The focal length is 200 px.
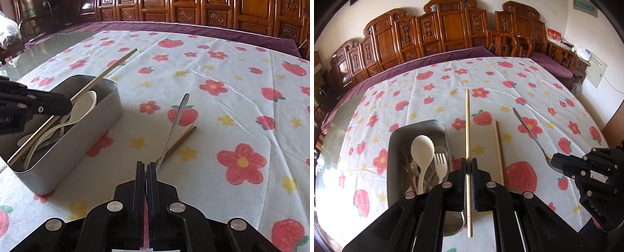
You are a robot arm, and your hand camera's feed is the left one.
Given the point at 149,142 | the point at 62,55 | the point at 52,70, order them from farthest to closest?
the point at 62,55 > the point at 52,70 > the point at 149,142

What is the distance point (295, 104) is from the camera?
1.027ft

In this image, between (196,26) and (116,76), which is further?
(196,26)

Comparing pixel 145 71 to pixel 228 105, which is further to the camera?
pixel 145 71

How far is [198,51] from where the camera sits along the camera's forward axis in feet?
1.664

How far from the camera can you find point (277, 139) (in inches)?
10.14

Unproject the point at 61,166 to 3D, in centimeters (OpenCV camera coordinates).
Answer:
(-11.9, 5.2, 22.4)

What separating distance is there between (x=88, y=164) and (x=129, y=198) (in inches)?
7.24

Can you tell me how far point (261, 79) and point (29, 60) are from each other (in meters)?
0.823

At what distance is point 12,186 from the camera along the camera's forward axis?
22.6 cm

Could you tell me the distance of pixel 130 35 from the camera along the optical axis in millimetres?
682

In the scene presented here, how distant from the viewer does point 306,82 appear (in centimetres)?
37.1

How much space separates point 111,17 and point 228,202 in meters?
1.656

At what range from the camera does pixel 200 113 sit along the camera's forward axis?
0.315 m

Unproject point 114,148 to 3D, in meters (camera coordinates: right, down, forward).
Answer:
(-0.058, 0.033, 0.274)

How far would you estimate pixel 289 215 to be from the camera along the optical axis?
0.171 metres

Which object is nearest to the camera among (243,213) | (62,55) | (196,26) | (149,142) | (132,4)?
(243,213)

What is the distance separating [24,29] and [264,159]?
1.956 meters

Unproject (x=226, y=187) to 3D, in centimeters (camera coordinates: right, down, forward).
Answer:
(8.6, 7.3, 21.4)

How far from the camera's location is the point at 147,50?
1.779ft

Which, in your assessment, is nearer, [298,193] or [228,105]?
[298,193]

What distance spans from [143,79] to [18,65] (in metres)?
0.595

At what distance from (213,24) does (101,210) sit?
4.301ft
